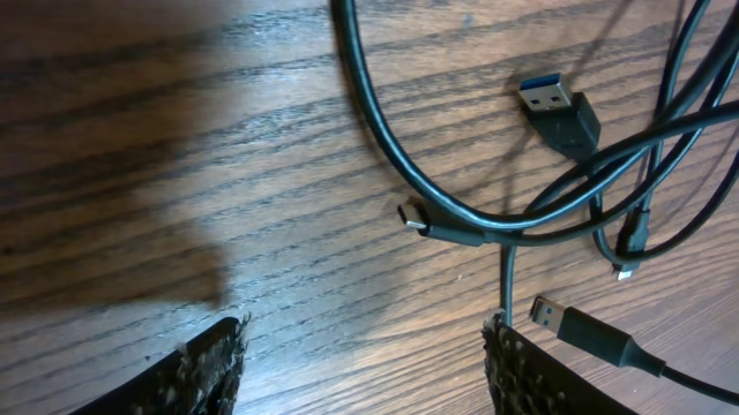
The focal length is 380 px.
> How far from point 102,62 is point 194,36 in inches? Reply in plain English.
About 0.7 inches apart.
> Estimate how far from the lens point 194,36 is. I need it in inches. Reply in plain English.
About 3.1 inches.
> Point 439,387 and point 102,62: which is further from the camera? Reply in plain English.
I think point 439,387.
